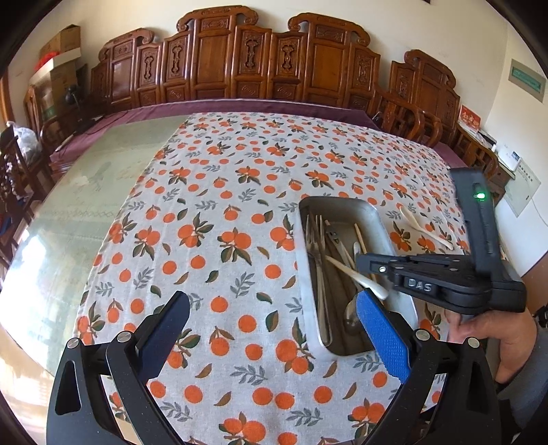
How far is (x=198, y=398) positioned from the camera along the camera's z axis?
162 mm

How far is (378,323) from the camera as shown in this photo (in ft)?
0.287

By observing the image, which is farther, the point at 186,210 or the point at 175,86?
the point at 175,86

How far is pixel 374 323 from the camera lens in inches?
3.58

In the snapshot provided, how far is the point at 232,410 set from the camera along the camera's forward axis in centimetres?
15.9

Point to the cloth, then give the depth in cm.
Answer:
[223, 192], 35.9 cm

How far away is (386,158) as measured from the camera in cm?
51.6

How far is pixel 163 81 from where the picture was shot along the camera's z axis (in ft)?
3.210

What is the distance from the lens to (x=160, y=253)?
0.887ft

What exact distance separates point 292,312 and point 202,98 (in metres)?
1.363

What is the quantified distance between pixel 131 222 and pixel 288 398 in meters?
0.347

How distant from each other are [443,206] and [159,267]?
628 mm

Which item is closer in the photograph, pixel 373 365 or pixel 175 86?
pixel 373 365

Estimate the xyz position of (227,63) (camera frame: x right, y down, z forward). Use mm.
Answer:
(-283, -1033, 953)

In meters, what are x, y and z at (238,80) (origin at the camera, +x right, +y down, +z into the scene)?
(-0.213, -0.929, 1.030)

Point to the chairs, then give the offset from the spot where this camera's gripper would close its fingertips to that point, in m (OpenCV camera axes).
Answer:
[240,62], offset (-0.203, -1.069, 0.823)

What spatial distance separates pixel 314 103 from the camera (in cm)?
112.2

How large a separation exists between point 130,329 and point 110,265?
0.110 meters

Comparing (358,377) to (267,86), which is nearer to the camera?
(358,377)
